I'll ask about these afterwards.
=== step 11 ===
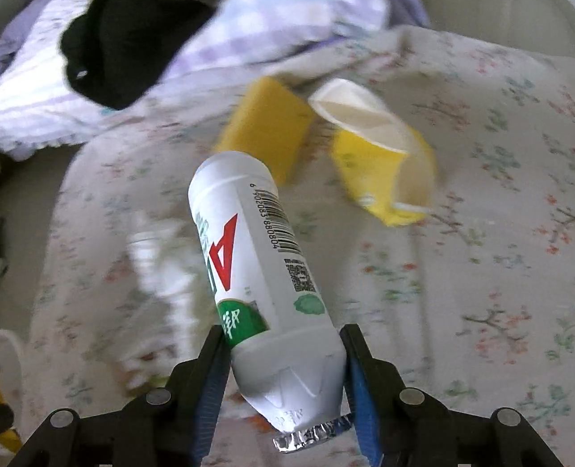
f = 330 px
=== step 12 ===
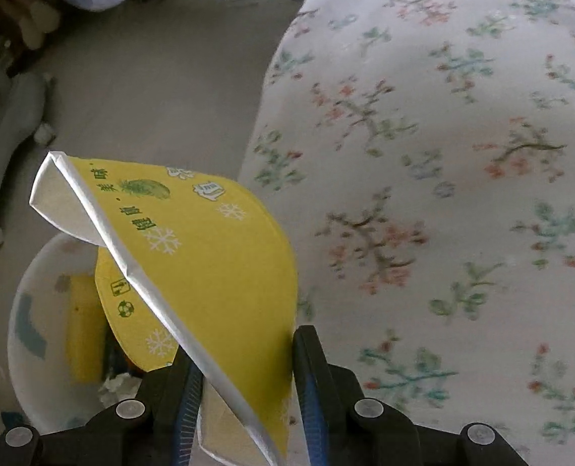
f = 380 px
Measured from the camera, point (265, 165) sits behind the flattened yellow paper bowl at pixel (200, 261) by 14.2 cm.
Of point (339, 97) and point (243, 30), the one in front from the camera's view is point (339, 97).
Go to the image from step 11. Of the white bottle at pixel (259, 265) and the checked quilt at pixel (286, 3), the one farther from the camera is the checked quilt.
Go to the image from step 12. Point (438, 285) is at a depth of 17.1 cm.
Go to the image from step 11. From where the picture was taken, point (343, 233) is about 24.5 cm away.
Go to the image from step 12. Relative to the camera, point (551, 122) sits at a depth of 18.0 cm.
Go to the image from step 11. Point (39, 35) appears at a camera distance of 79.1 cm.
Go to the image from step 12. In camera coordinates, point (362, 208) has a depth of 19.7 cm.
